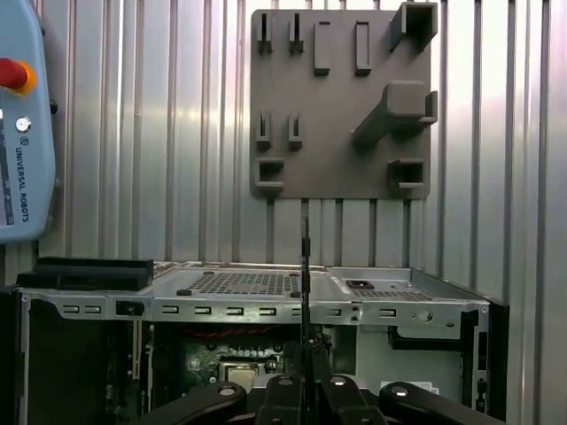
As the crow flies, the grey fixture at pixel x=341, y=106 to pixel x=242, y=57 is 12.9 cm.
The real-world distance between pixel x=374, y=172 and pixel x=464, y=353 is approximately 21.6 cm.
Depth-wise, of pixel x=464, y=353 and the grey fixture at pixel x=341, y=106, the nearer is pixel x=464, y=353.
